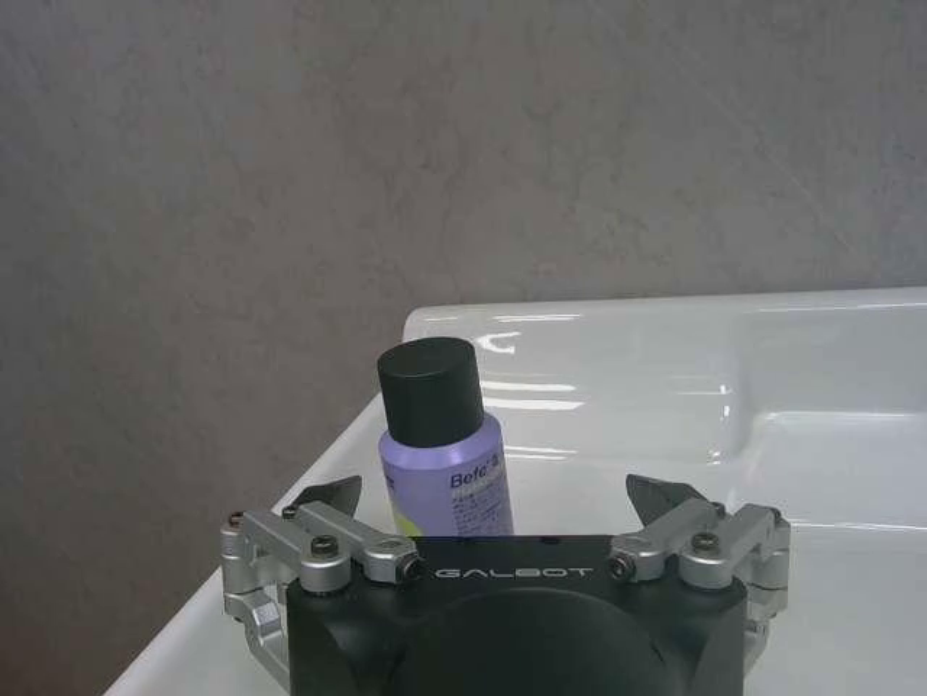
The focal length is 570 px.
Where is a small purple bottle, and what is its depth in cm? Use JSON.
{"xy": [442, 456], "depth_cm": 17.5}
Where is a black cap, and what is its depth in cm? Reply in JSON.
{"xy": [429, 377], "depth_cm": 17.1}
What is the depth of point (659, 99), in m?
0.308
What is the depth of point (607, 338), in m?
0.342
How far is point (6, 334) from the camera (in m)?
0.564
